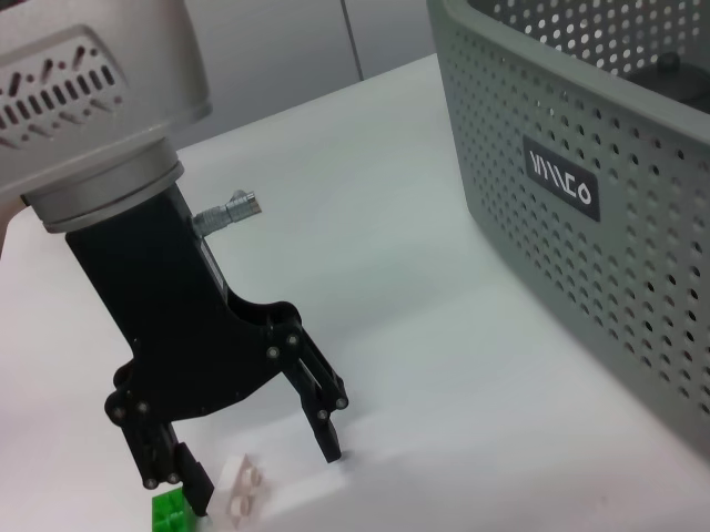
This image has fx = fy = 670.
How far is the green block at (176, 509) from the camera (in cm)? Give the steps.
Real size ≈ 1.9 cm
Edges: (151, 509), (191, 509)
Size in pixels = 191 - 151 = 40 px
Depth = focal length * real size / size in pixels = 670 * 1.9 / 40 = 31.8 cm
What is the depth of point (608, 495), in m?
0.287
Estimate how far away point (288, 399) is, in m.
0.376
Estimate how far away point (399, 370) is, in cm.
37.3
